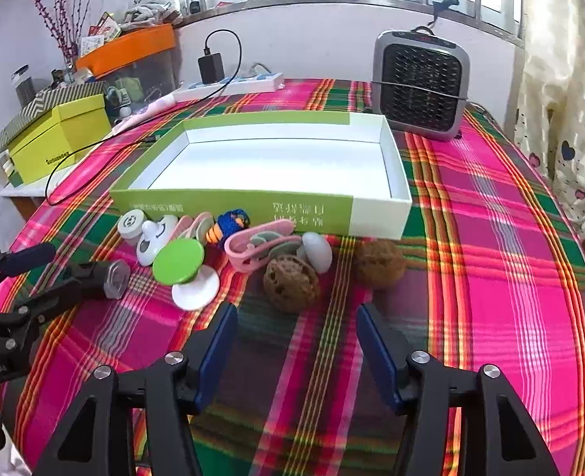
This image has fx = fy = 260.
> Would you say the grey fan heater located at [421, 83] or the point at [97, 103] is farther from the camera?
the point at [97, 103]
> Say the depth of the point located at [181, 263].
132 millimetres
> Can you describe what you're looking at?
I see a table with a bright plaid cloth, holding a white and green open box, two walnut-like brown objects, some small colourful items and a grey heater-like appliance, with black gripper fingers in the foreground.
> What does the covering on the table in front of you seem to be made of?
Woven-looking fabric
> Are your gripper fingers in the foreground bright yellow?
No, they're black.
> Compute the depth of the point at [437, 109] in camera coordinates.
236 millimetres
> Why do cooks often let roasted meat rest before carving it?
Resting helps the meat keep more of its juices when it is cut.
